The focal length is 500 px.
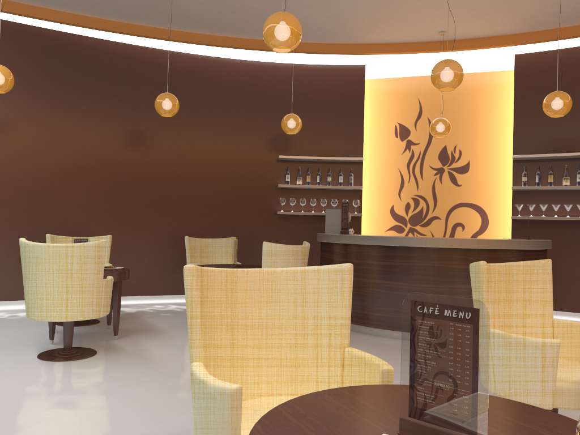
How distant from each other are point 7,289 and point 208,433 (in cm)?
611

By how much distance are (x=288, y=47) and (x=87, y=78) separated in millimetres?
4470

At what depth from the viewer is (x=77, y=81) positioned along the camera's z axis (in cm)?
705

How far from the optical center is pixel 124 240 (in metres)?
7.32

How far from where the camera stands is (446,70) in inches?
181

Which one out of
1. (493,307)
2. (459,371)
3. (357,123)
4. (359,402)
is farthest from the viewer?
(357,123)

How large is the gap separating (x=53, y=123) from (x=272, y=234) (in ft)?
11.5

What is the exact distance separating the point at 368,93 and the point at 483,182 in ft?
8.13

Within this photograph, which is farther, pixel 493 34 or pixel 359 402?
pixel 493 34

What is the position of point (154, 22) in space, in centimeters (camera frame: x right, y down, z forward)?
(-190, -274, 706)

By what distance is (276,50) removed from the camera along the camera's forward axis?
3884mm

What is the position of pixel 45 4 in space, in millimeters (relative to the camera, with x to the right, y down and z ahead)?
(-3195, -2788, 6566)

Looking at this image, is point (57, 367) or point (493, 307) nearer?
point (493, 307)

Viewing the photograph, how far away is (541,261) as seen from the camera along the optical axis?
297 centimetres

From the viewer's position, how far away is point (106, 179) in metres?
7.22

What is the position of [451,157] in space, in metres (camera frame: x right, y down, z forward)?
(2.67, -1.00, 8.34)

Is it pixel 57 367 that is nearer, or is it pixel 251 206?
pixel 57 367

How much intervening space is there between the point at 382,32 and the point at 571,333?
18.0ft

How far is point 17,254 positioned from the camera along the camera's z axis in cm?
667

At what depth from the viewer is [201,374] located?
1.65 metres

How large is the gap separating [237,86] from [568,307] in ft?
19.1

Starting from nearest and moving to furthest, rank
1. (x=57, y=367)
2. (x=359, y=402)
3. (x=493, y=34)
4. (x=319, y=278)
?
(x=359, y=402), (x=319, y=278), (x=57, y=367), (x=493, y=34)

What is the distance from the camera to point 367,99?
8.78 metres
